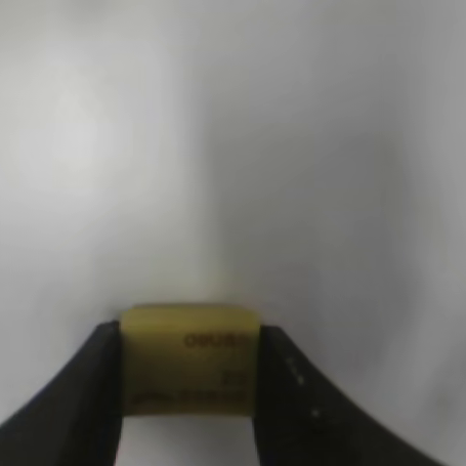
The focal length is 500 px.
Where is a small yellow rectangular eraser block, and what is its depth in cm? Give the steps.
Position in the image: (189, 355)
Opposite edges: (123, 359), (256, 360)
Apparent span = √((256 - 123)² + (360 - 359)²) = 133 px
Actual span ≈ 2.9 cm
Distance from the camera = focal length · actual span / apparent span = 500 · 2.9 / 133 = 10.9 cm
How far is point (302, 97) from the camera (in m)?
0.120
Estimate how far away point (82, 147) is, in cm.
12.5
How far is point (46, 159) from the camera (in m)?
0.126
